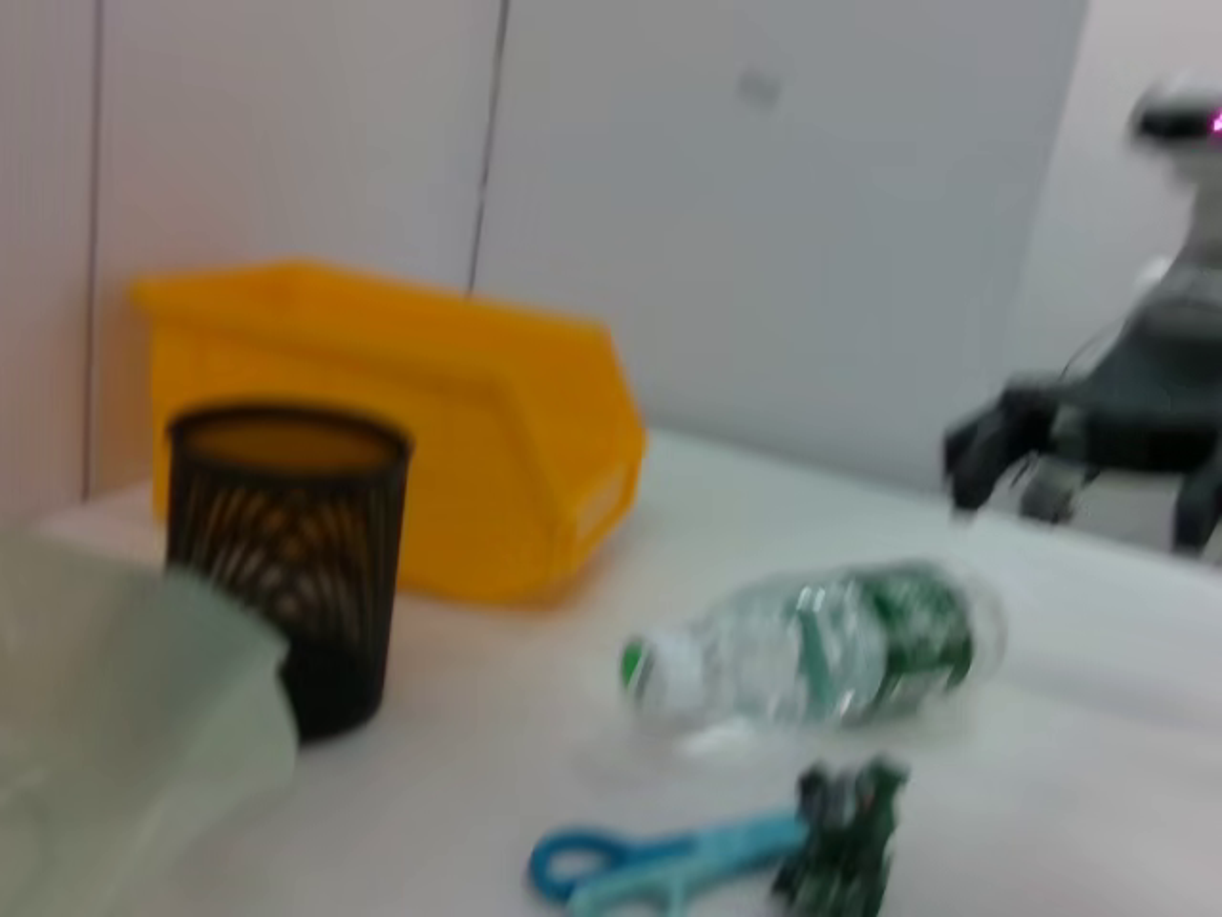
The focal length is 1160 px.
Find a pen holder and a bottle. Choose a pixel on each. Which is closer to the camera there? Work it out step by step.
Pen holder: at (287, 495), depth: about 37.0 cm
Bottle: at (854, 644), depth: about 44.8 cm
Compare the depths: 37.0 < 44.8
Closer to the camera: pen holder
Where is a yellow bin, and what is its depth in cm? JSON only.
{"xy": [516, 405], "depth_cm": 48.5}
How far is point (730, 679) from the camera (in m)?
0.431
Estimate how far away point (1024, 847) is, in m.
0.418
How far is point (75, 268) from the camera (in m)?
0.541
